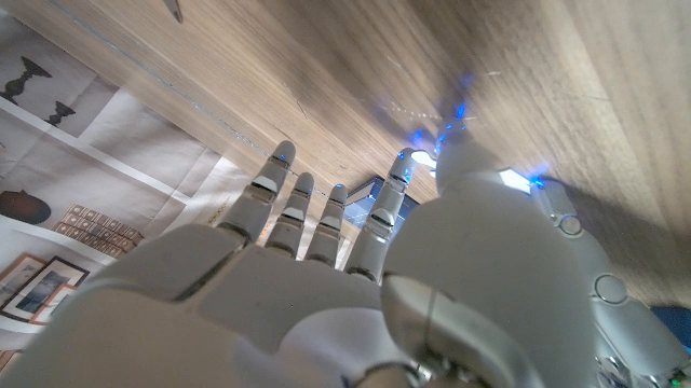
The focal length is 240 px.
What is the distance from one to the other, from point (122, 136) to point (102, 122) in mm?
40

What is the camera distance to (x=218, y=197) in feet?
1.92

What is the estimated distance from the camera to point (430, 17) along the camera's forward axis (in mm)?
98

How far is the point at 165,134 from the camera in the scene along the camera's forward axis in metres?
0.54

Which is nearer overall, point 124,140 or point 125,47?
point 125,47

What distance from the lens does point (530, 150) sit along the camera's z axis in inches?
5.07

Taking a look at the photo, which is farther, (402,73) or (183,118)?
(183,118)

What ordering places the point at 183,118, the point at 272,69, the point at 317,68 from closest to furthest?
1. the point at 317,68
2. the point at 272,69
3. the point at 183,118

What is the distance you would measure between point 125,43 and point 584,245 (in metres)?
0.45

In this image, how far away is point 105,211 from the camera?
1.638ft

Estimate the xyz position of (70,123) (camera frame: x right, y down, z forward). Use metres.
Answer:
(-0.550, -0.144, 0.476)

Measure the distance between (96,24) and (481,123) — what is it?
1.349 feet

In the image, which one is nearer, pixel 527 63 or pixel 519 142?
pixel 527 63

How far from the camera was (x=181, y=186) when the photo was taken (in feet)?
1.82

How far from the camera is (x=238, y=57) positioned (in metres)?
0.19

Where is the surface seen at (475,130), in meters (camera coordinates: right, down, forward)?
(0.071, -0.037, 0.136)

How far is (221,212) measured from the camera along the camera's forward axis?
0.59 m

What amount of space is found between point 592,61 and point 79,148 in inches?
29.12

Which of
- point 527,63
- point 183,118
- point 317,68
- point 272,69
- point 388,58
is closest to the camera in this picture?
point 527,63

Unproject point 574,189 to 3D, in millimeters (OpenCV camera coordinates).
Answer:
(127, -7, 136)

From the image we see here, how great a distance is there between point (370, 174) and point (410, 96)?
0.12 m

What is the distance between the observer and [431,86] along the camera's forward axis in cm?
12.6

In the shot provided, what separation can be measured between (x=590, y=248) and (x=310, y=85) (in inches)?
7.49
